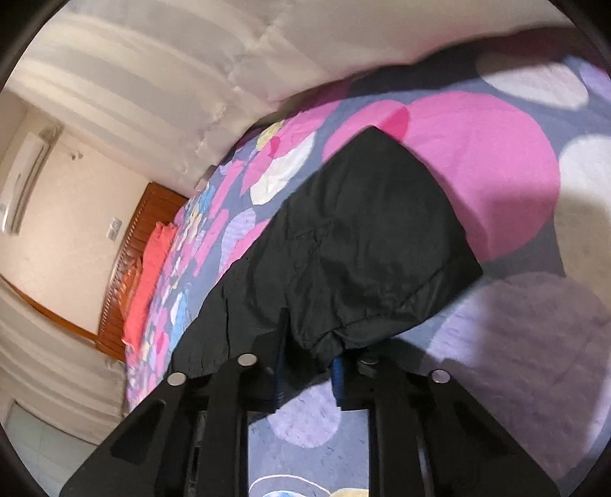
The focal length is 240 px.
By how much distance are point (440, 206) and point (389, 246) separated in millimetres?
29

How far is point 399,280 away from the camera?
9.1 cm

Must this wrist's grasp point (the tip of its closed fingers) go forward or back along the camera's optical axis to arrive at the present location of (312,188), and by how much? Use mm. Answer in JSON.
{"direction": "forward", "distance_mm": 30}

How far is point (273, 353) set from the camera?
82 millimetres

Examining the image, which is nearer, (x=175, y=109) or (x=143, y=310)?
(x=175, y=109)

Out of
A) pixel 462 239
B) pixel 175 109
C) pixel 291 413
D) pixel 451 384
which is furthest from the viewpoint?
pixel 175 109

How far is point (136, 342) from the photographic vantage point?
1102 mm

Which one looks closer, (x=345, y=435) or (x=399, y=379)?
(x=399, y=379)

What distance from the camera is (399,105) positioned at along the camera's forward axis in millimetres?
138

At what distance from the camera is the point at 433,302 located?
8.0cm

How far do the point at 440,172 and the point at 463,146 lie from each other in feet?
0.070

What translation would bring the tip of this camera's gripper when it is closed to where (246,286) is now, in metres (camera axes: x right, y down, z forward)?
(-0.049, -0.013, 0.047)

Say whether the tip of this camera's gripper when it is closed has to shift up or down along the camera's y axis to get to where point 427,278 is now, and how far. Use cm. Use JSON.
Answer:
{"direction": "up", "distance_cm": 2.8}

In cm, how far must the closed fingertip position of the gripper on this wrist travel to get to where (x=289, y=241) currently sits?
5.9

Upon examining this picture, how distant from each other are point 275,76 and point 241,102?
0.574 feet

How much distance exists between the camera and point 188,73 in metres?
0.259

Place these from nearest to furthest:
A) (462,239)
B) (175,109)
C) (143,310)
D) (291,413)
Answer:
(462,239) → (291,413) → (175,109) → (143,310)

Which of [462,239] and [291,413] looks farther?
[291,413]

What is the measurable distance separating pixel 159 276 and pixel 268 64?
4.258 ft

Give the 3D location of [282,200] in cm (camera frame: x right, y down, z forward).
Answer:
(-2.4, -5.3, 21.5)

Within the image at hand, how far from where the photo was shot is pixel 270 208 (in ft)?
0.746

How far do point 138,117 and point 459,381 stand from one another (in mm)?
765

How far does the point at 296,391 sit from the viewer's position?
11.6 centimetres

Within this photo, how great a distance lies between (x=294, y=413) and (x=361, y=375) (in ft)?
0.230

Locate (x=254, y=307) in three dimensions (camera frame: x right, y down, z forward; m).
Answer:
(-0.039, 0.038, 0.166)

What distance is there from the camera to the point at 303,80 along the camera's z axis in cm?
17.5

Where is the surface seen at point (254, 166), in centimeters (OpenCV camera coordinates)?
(-9.0, -14.8, 35.9)
